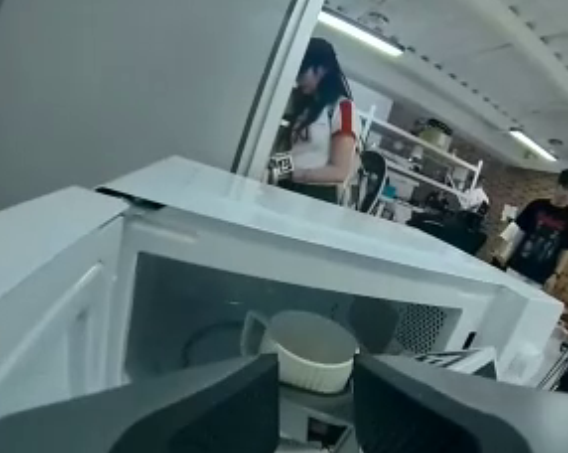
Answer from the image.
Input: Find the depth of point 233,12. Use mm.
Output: The depth is 475 millimetres.
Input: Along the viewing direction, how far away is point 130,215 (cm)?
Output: Maybe 17.1 centimetres.
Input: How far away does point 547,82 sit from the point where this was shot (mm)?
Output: Roughly 2448 millimetres.
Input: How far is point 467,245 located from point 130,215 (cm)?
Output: I'd say 289.5 centimetres.
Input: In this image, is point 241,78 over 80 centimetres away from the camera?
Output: no
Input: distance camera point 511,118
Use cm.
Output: Maybe 383.1 centimetres.
